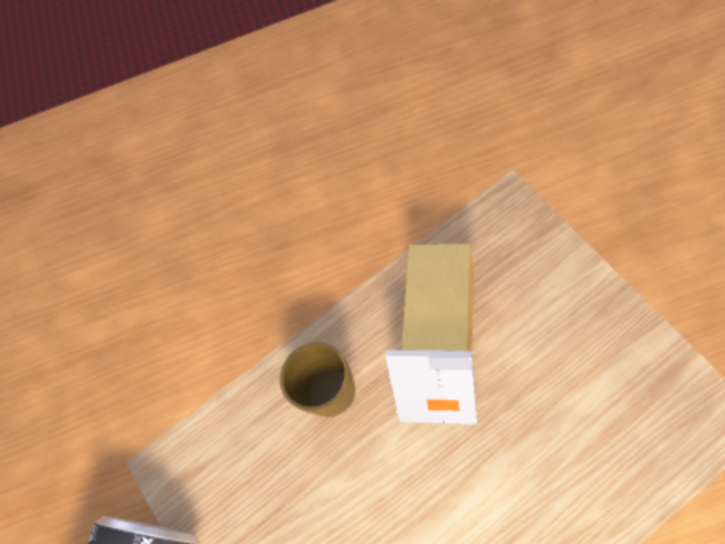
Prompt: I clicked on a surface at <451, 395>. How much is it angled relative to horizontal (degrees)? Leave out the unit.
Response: 66

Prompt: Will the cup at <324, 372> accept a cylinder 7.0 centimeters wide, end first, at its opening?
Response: no

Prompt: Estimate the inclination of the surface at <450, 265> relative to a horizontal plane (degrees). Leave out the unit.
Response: 0

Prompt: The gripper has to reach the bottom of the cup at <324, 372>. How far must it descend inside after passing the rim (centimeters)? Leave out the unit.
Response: 4.8

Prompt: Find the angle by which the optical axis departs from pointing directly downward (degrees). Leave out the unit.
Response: 27

